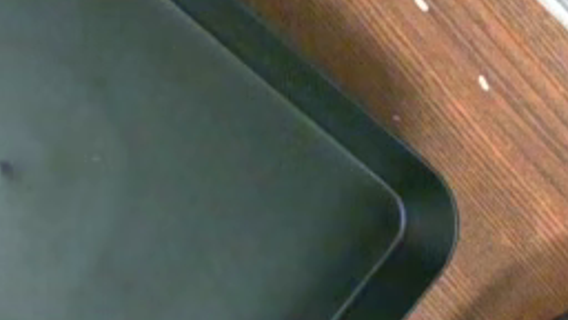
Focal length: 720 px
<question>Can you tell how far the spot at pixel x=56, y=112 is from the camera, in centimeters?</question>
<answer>The spot at pixel x=56, y=112 has a depth from the camera of 27.2 centimeters.</answer>
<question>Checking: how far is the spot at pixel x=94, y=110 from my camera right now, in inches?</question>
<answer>The z-distance from the camera to the spot at pixel x=94, y=110 is 10.7 inches.</answer>
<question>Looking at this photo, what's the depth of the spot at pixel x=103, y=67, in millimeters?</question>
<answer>The depth of the spot at pixel x=103, y=67 is 273 millimeters.</answer>
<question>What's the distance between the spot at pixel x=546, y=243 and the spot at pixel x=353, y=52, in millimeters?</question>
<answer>Measured point to point, the spot at pixel x=546, y=243 and the spot at pixel x=353, y=52 are 109 millimeters apart.</answer>
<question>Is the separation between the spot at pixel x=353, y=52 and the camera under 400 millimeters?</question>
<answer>yes</answer>
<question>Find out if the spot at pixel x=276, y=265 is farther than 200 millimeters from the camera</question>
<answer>yes</answer>
